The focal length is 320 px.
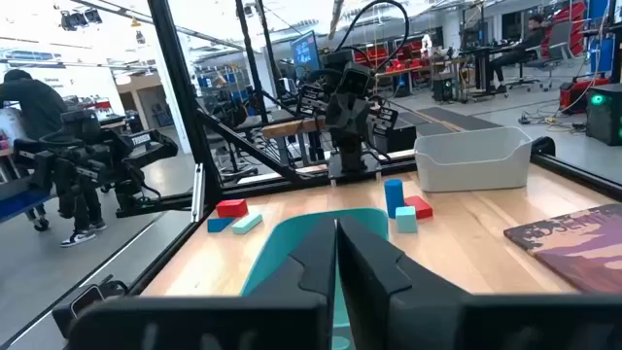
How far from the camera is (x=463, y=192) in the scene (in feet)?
1.86

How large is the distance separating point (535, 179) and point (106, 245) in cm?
318.3

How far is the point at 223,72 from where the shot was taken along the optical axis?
4.74 m

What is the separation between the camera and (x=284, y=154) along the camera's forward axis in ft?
6.78

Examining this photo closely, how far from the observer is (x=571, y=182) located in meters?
0.52

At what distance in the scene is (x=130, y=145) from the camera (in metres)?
0.79

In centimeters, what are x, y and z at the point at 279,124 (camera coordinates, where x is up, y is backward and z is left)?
(28.9, -193.9, 18.6)

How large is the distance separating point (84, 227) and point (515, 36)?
6.50 metres

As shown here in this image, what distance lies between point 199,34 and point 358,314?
209.38 inches

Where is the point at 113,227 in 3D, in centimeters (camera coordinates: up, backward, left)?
(-56.2, -309.2, 195.7)

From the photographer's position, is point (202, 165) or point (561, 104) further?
point (561, 104)

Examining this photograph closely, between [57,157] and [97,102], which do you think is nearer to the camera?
[57,157]

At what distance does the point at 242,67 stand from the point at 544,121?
4.05 metres

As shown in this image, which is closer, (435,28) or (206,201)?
(206,201)

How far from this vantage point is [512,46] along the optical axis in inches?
196.68

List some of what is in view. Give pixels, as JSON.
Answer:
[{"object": "tray", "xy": [291, 242]}]

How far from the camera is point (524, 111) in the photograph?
402.5cm

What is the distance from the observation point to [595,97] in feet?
9.52
